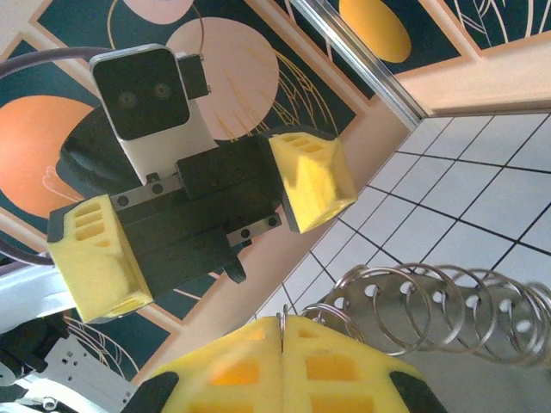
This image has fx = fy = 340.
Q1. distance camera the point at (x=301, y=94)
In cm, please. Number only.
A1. 77.0

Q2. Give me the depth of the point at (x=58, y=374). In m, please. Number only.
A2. 0.414

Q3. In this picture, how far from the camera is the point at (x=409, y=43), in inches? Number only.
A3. 24.6

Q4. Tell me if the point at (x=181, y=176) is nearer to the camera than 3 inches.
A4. No.

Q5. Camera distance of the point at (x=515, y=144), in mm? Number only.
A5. 497

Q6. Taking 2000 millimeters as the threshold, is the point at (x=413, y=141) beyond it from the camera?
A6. No.

